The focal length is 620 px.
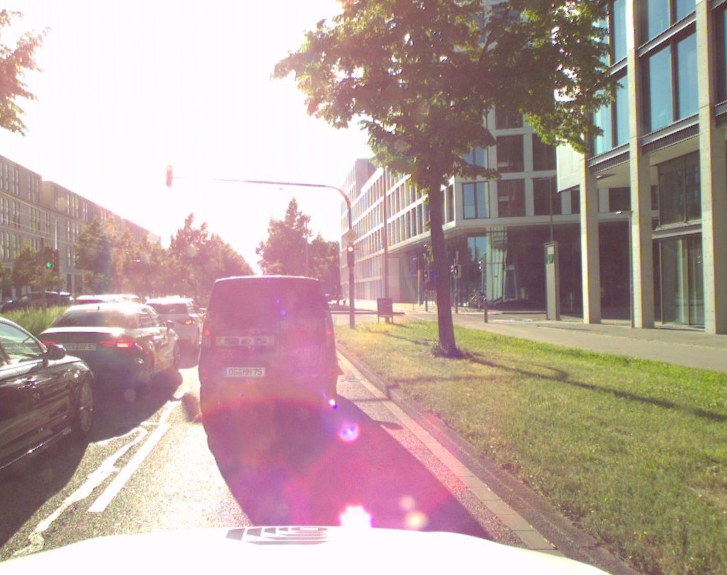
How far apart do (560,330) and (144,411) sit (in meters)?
20.8

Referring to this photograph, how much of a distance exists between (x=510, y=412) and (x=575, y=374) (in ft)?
13.2

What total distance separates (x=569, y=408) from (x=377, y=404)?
8.04ft

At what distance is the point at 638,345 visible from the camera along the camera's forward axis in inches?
747

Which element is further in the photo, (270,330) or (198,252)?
(198,252)

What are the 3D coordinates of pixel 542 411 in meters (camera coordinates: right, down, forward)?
(1.96, 1.40, 7.50)

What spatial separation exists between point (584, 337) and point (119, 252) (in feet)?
211

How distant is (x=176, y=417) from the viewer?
7.31m

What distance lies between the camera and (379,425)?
24.1 ft

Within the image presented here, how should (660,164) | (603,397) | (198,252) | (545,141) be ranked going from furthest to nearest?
(198,252)
(660,164)
(545,141)
(603,397)

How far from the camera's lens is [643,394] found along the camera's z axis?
9.00 meters

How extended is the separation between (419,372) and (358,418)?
307 cm

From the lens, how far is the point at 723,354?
1611 centimetres

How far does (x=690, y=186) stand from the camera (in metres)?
27.1

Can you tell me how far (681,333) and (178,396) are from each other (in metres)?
19.0

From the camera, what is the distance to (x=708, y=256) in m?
22.8

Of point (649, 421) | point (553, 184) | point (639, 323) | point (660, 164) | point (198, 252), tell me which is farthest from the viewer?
point (198, 252)

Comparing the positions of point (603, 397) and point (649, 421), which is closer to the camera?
point (649, 421)

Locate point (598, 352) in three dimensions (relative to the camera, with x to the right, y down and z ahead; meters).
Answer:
(5.50, 1.56, 16.15)

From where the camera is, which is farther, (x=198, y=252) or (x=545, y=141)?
(x=198, y=252)

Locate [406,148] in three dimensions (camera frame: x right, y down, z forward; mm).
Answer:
(811, -2903, 13561)

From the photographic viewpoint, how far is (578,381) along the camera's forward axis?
10.2m

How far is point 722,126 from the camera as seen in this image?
885 inches
